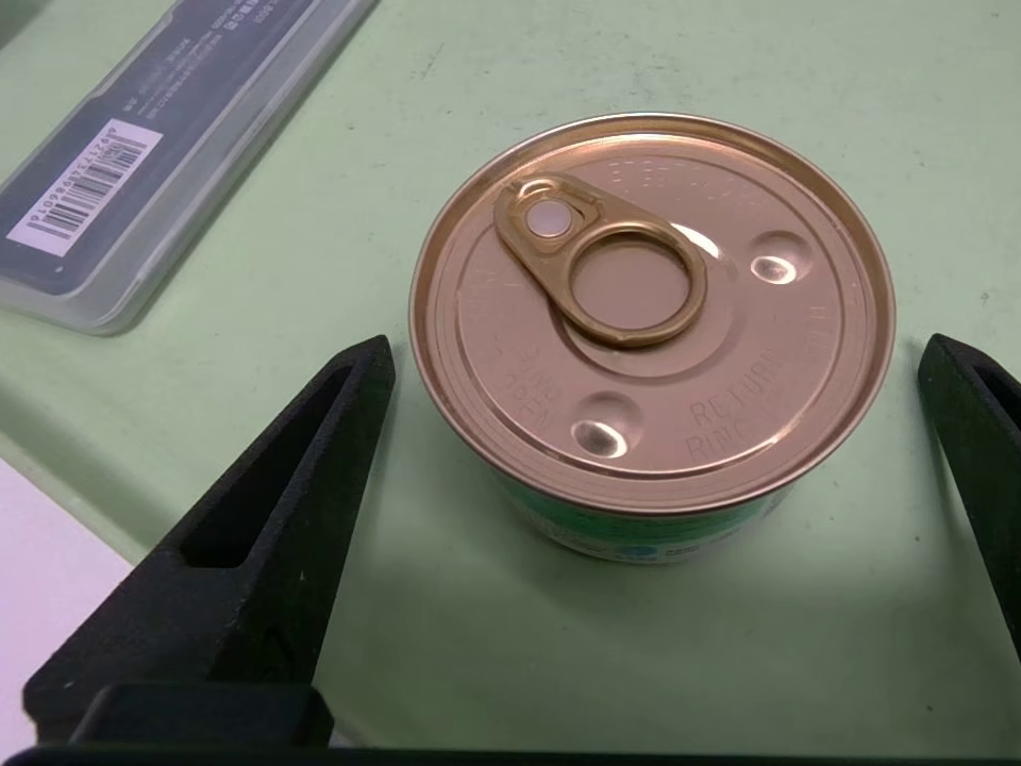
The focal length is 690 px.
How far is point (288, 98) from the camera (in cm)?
16.4
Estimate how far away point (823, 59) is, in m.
0.166
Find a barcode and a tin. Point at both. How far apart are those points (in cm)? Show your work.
Barcode: pixel (85, 187), depth ~ 13.9 cm
Tin: pixel (653, 304), depth ~ 9.7 cm
Offset across the image ~ 11.6 cm
Depth offset = 13.9 - 9.7 = 4.2 cm
Distance = sqrt(offset across the image**2 + depth offset**2) = sqrt(11.6**2 + 4.2**2) = 12.3 cm
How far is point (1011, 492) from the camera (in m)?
0.088
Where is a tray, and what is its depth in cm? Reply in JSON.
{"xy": [1017, 123], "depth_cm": 15.4}
